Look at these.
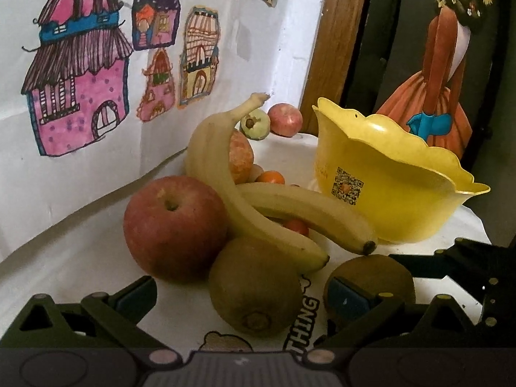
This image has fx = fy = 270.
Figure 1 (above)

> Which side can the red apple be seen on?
left
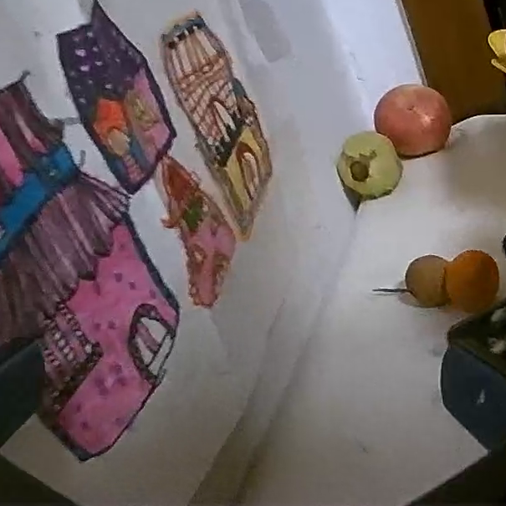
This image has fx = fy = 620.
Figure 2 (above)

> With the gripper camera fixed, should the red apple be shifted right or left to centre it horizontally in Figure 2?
left
